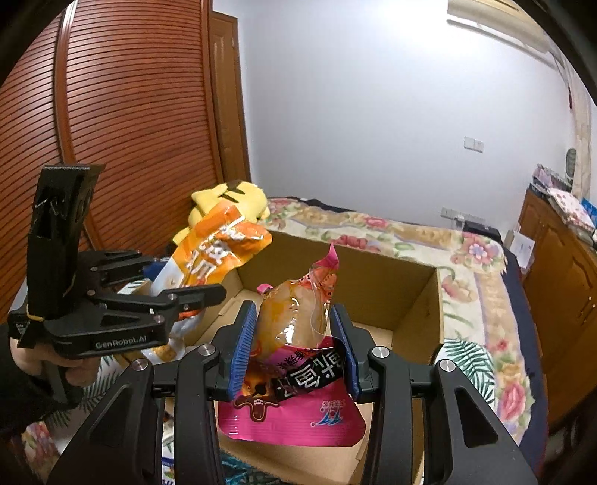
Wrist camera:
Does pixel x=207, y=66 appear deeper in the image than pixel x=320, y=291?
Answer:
Yes.
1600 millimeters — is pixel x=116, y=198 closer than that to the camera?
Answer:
Yes.
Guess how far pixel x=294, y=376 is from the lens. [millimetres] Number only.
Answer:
94
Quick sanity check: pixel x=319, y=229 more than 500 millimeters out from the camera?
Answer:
Yes.
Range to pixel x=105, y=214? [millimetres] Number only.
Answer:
598
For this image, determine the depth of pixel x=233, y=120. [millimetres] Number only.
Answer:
1753
